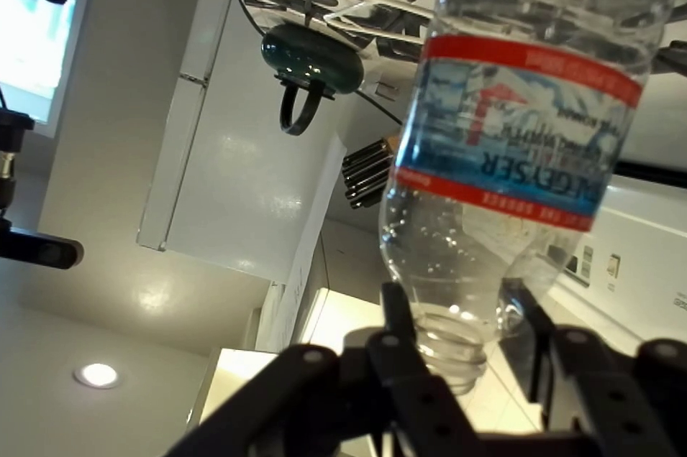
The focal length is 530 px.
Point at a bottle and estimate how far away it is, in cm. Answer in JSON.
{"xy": [539, 50], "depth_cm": 11.9}
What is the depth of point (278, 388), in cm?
10.6
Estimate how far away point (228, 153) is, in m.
1.700
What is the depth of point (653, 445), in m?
0.082
